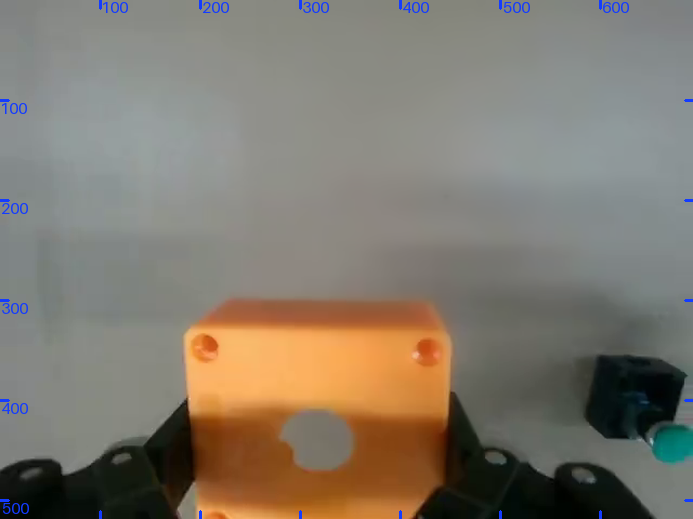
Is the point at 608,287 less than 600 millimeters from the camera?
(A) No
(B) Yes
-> (B)
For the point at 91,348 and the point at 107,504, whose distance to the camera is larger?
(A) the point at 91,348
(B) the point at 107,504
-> (A)
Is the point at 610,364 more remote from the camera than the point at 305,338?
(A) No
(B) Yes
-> (B)
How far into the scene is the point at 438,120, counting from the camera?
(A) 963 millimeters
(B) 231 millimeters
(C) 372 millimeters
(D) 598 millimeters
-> (C)
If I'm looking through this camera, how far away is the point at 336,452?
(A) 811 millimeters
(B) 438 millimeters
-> (B)
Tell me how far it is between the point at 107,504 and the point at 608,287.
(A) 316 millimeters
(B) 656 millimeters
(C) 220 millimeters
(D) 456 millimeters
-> (D)
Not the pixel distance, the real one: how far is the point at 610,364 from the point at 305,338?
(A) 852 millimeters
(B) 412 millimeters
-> (B)
